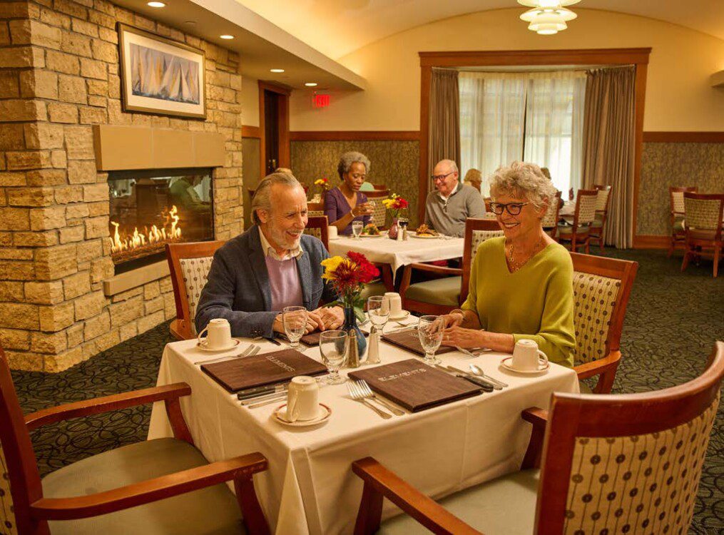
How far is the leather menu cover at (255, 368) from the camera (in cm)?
172.9
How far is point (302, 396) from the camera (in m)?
1.387
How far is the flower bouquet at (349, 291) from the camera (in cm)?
177.5
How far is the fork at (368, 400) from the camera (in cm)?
154.3
